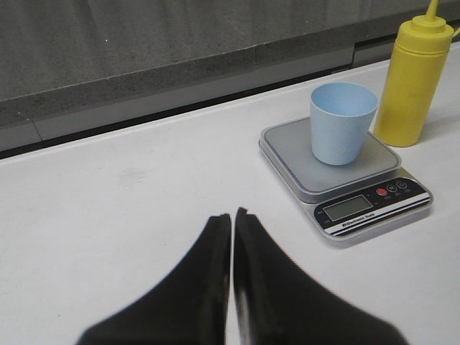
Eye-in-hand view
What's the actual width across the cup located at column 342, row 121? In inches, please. 2.6
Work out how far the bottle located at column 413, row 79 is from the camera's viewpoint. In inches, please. 17.4
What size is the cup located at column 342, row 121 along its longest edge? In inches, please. 4.0
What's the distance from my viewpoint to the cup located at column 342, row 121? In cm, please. 38.7
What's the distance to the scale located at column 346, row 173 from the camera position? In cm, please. 43.5
